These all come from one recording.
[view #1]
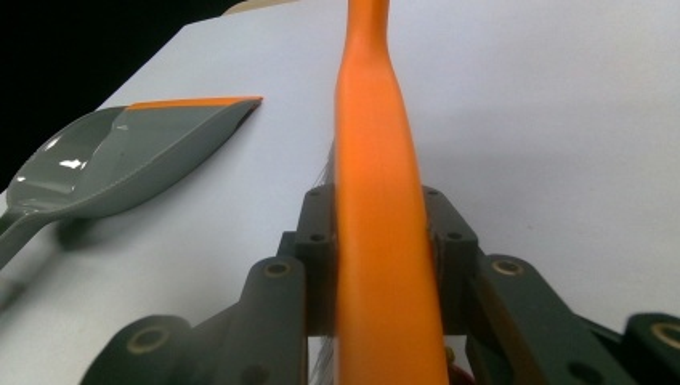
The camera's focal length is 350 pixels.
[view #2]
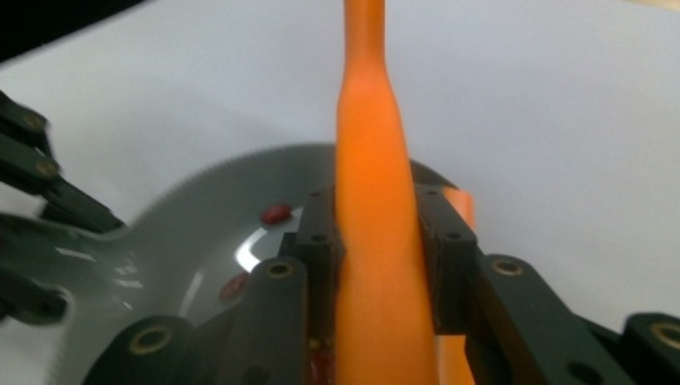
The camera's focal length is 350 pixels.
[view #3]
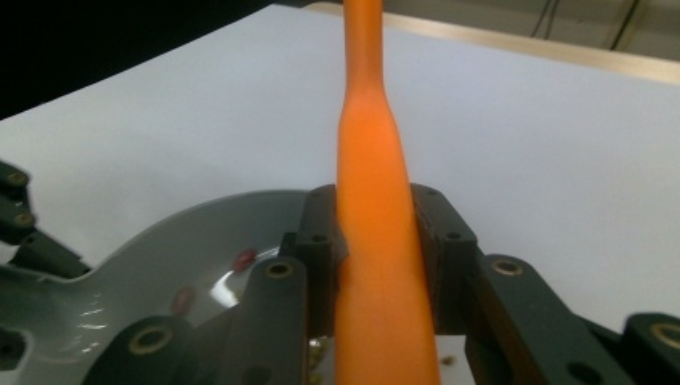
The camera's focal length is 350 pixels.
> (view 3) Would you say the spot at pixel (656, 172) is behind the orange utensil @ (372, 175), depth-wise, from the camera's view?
Yes.
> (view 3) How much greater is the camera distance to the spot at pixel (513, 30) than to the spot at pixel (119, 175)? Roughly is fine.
by 1.00 m
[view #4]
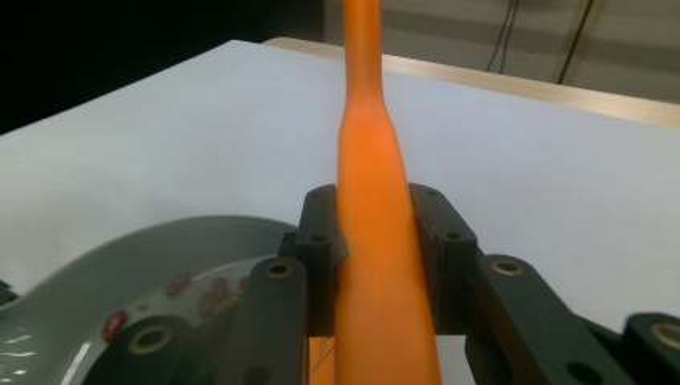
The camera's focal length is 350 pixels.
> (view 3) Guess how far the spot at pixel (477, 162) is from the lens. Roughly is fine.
Depth: 0.25 m.
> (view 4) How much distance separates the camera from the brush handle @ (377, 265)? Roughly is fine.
It's roughly 0.08 m from the lens.
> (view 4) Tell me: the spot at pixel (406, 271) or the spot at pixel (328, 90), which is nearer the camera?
It's the spot at pixel (406, 271).
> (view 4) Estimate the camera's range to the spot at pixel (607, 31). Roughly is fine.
It's roughly 1.14 m from the lens.
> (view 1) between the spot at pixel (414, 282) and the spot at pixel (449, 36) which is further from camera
The spot at pixel (449, 36), I'd say.
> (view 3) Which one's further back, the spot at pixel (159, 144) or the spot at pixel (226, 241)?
The spot at pixel (159, 144) is further.
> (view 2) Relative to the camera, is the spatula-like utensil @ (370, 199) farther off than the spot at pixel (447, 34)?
No.
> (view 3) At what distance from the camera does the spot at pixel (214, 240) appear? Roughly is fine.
I'd estimate 0.19 m.
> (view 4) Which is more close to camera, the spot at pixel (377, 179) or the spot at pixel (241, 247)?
The spot at pixel (377, 179) is nearer the lens.
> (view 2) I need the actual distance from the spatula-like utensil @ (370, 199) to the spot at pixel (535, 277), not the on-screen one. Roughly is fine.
About 0.04 m, straight-line.
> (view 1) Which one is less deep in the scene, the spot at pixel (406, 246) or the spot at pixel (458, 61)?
I'd say the spot at pixel (406, 246).
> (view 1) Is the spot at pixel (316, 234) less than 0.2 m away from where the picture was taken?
Yes.
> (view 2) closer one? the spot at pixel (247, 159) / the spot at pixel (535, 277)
The spot at pixel (535, 277) is closer.
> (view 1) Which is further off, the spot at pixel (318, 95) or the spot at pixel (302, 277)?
The more distant is the spot at pixel (318, 95).
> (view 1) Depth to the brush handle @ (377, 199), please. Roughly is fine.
Roughly 0.09 m from the viewpoint.
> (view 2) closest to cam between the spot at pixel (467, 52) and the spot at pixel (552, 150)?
The spot at pixel (552, 150) is closest.
